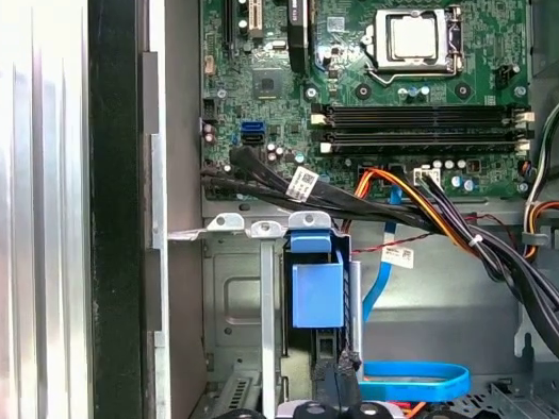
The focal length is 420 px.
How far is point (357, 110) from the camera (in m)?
0.31
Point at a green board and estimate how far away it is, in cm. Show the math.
Pixel: (494, 14)
Edges: (203, 76), (526, 76)
Size in the image = 526 - 203 = 323 px
Real size: about 24.2 cm
Distance from the camera = focal length * real size / size in the image = 420 * 24.2 / 323 = 31.5 cm
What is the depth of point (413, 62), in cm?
31.0
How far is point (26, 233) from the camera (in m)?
0.33
